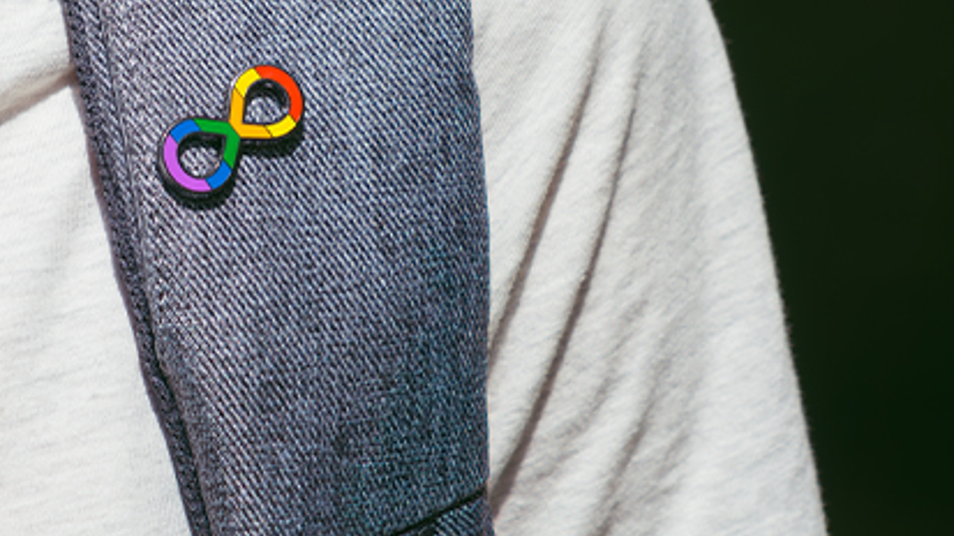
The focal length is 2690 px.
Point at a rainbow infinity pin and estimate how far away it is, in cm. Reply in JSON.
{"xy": [232, 135], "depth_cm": 45.7}
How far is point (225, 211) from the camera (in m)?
0.458
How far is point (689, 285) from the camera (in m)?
0.520
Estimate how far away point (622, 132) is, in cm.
50.7
